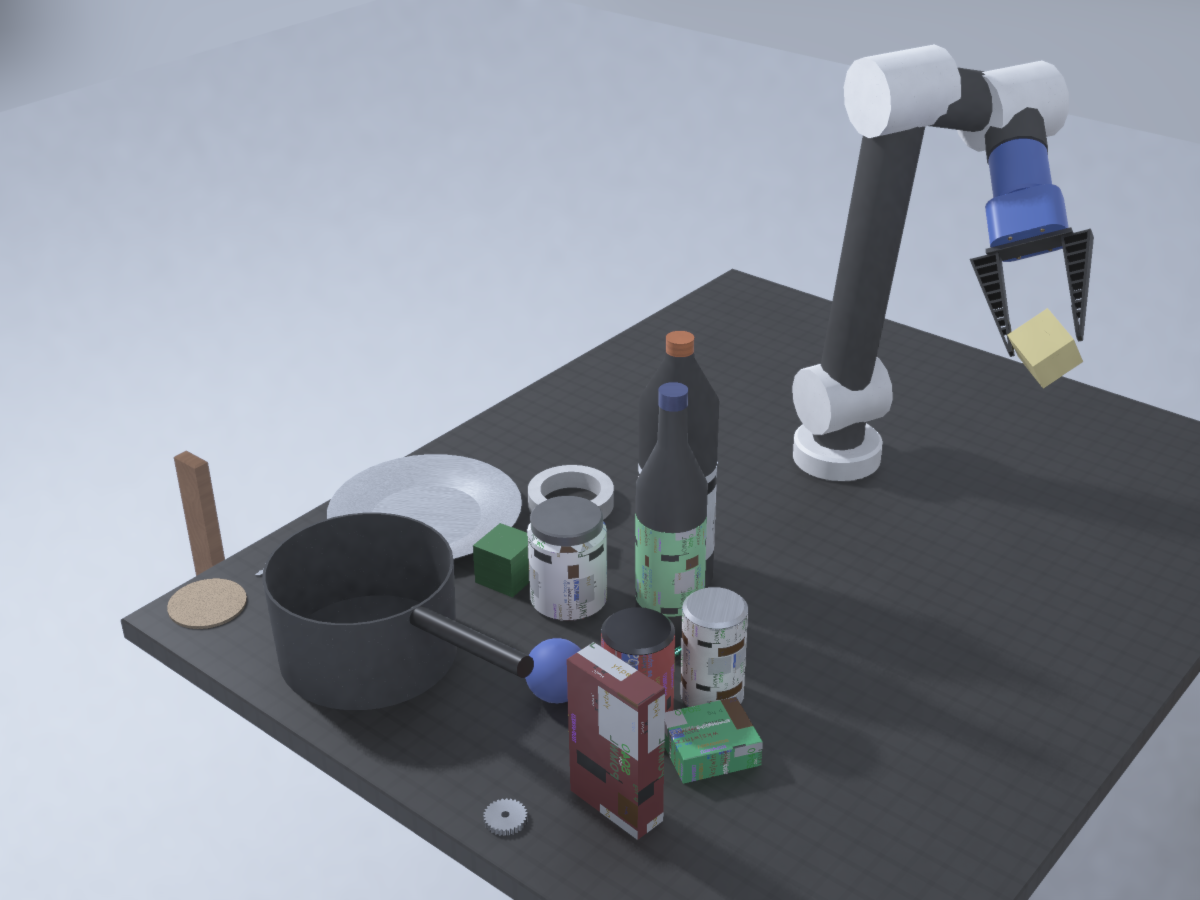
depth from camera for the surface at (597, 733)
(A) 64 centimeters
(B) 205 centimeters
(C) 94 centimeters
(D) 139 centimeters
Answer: D
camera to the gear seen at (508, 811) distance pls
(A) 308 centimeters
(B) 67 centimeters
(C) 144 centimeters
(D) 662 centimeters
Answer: C
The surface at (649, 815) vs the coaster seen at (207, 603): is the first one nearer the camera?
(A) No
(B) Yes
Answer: B
